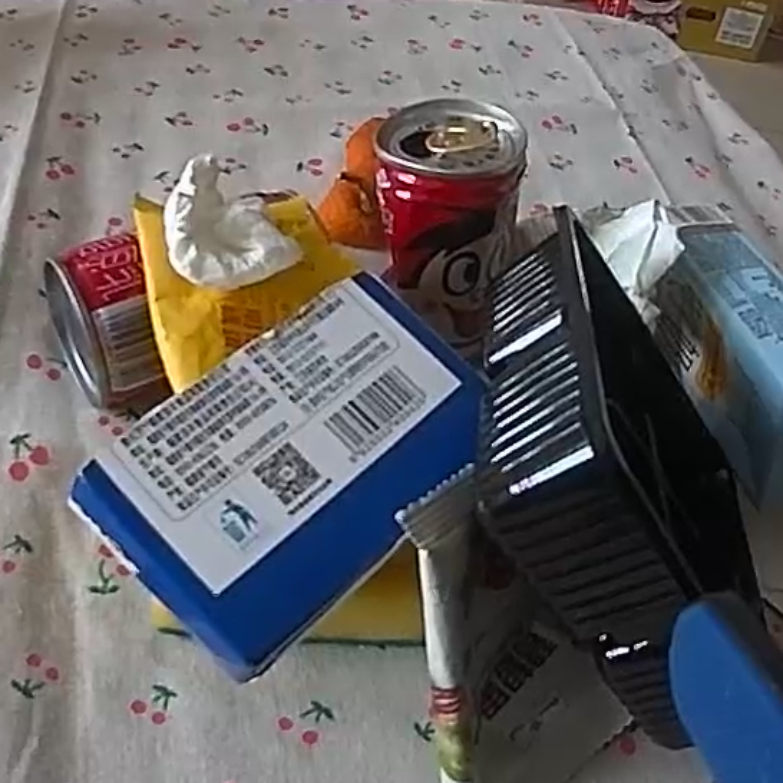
- In an unmirrored copy of the camera image, which side of the snack wrapper seen at (495, 690) would the tissue seen at (230, 268) appear on: right or left?
= left
- Starting above the red can seen at (451, 197), does the gripper need to move right in the image to reach the tissue seen at (230, 268)?
= no
